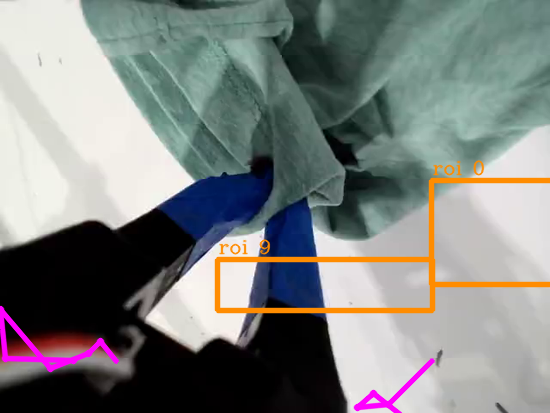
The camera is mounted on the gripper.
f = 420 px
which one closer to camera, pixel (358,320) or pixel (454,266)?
pixel (454,266)
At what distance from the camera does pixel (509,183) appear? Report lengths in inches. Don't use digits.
seven inches
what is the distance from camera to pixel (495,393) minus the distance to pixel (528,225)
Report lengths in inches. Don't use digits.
two inches
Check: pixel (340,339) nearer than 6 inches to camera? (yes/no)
no
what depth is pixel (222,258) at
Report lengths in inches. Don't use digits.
eleven inches
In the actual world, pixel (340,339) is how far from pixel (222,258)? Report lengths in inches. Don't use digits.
three inches
